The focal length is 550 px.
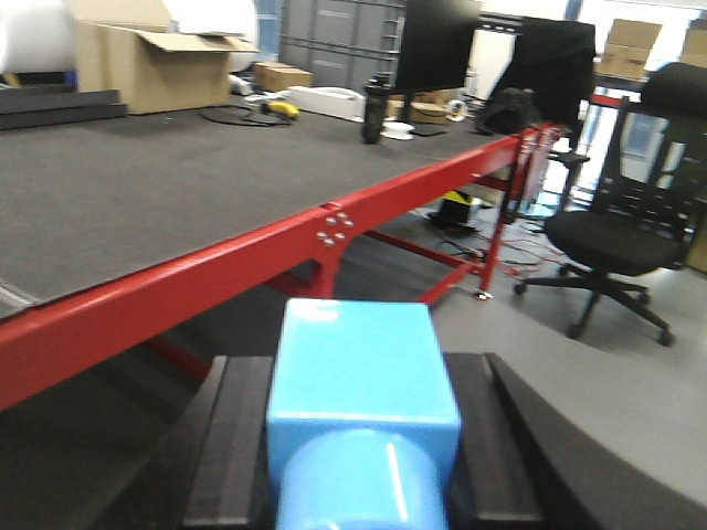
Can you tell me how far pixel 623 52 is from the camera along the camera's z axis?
2.969 meters

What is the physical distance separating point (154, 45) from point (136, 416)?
3.647 feet

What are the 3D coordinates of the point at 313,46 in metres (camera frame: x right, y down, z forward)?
(-0.178, -0.911, 2.495)

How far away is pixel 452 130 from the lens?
2085mm

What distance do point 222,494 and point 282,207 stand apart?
1.075 metres

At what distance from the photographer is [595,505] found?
0.068 metres

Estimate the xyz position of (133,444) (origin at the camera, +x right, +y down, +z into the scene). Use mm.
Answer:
(-572, 515, 1445)

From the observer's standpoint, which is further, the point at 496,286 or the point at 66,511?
the point at 496,286

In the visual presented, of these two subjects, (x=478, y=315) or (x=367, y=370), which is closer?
(x=367, y=370)

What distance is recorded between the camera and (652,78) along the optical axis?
2.342 metres

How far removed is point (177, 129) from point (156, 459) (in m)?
1.706

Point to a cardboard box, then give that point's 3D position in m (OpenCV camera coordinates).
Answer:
(144, 62), at (-0.643, -0.573, 1.707)

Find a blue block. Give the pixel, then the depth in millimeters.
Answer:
(356, 343), 103 millimeters

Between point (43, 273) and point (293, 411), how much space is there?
0.808m

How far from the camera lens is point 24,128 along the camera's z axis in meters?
1.480

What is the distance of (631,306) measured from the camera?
7.640 ft

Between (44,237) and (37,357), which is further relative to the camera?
(44,237)

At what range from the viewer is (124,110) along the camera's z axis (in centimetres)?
172.8

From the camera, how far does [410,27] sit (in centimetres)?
178.2
